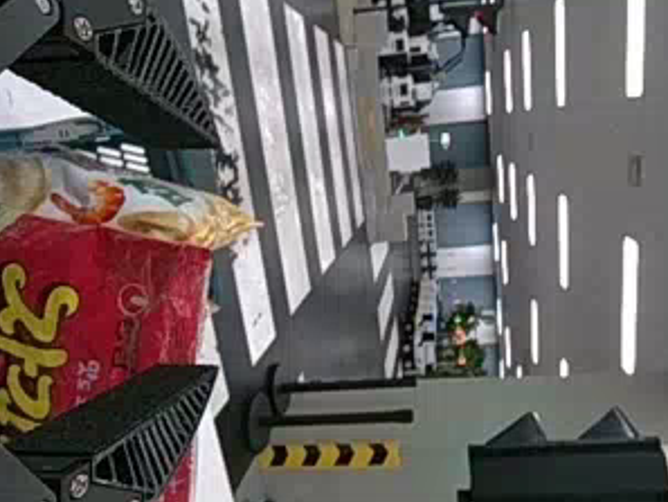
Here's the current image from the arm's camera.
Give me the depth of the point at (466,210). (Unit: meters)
Roughly 14.195 m

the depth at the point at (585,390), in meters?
Roughly 2.870 m

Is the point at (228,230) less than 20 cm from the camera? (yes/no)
No

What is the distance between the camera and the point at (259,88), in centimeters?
Roughly 324.6 cm

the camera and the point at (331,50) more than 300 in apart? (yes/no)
No

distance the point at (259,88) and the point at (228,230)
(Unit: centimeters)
Roughly 302.5 cm

